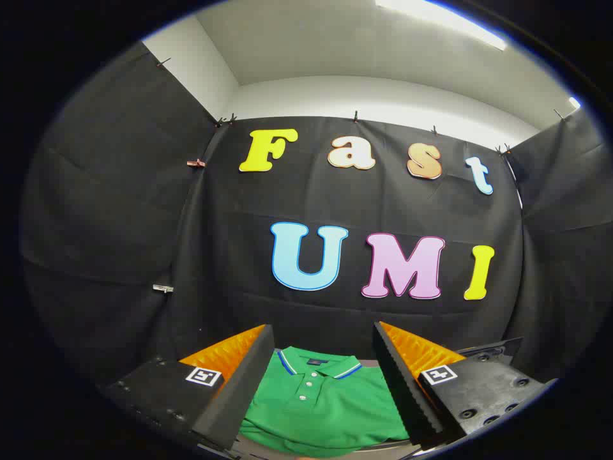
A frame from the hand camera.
### Looking at this photo, what's the depth of the point at x=489, y=262? Give it in centimetres. Just the number.
73.5

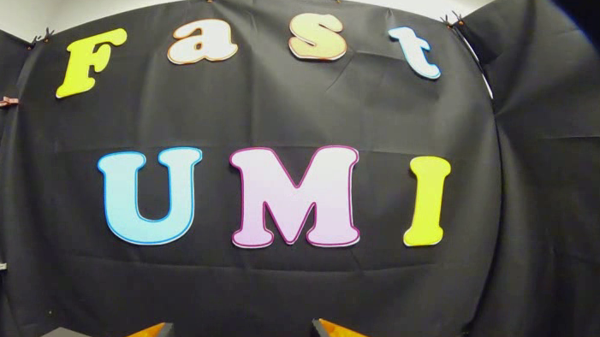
### Looking at this photo, what's the depth of the point at x=94, y=171? Give it in centimetres. Just the number.
66.7

